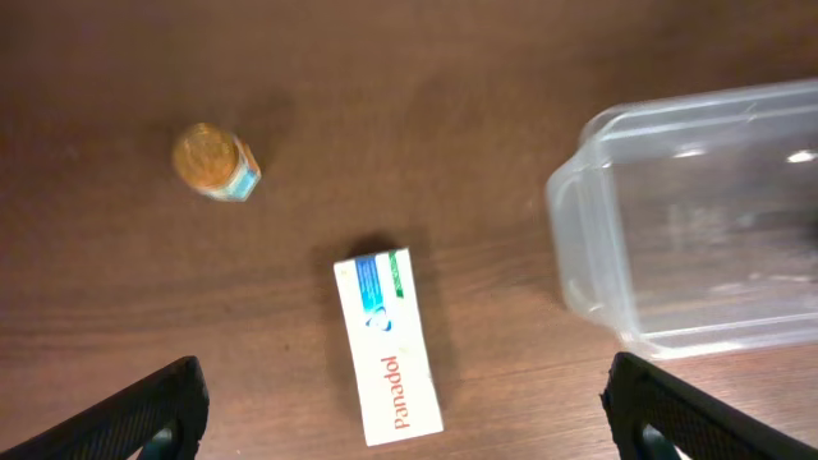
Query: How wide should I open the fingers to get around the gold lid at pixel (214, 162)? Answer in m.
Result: 0.039 m.
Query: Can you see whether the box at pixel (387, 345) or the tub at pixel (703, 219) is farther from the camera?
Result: The tub.
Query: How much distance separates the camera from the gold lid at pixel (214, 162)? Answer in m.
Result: 0.257 m.
